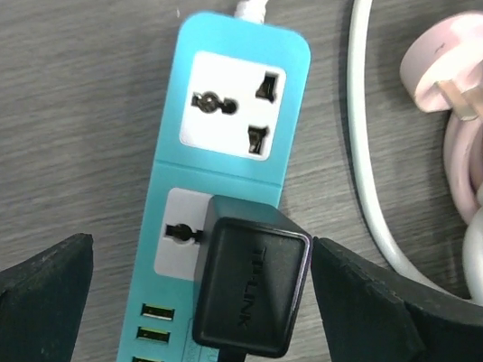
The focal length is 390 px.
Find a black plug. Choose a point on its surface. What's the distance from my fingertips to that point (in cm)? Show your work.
Where the fingertips would meet: pixel (201, 244), depth ≈ 14.9 cm
Black plug: pixel (254, 258), depth ≈ 9.8 cm
Ahead = object depth - fingertip depth = 9.8 - 14.9 = -5.1 cm
Right of the fingertips ≈ 1.4 cm
Down from the fingertips ≈ -0.2 cm
Total distance = √(ahead² + right² + down²) = √((-5.1)² + 1.4² + (-0.2)²) = 5.3 cm
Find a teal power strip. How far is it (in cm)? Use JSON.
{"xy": [240, 60], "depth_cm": 13.8}
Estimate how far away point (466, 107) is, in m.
0.139
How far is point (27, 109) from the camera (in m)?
0.169
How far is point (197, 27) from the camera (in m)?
0.137
